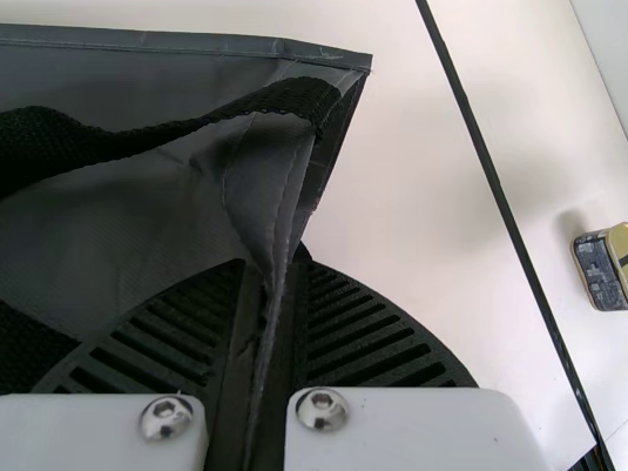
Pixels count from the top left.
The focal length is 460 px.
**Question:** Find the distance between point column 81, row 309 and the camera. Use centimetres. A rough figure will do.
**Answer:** About 25 centimetres.

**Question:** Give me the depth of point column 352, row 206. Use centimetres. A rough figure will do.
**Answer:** Roughly 42 centimetres.

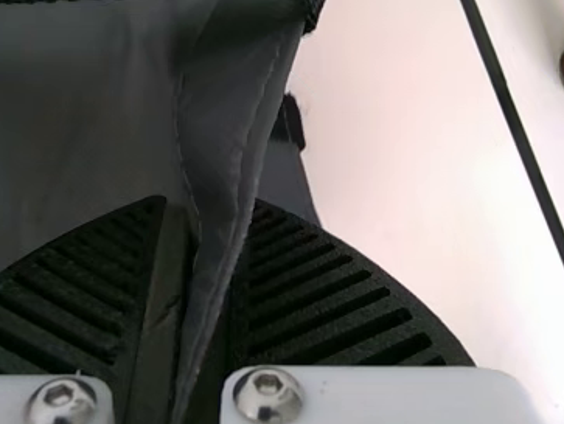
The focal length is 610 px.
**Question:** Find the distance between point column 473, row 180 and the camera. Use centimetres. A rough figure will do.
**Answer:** About 50 centimetres.

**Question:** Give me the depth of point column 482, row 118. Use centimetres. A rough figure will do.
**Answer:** Roughly 52 centimetres.

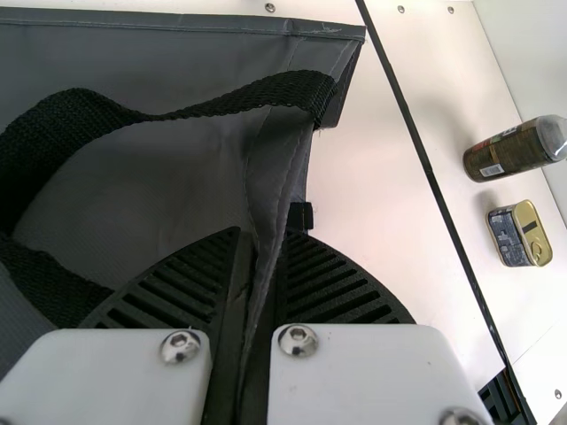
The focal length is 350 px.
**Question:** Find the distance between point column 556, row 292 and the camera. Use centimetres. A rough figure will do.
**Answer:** About 61 centimetres.

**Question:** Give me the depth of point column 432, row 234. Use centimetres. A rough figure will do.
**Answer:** Roughly 50 centimetres.

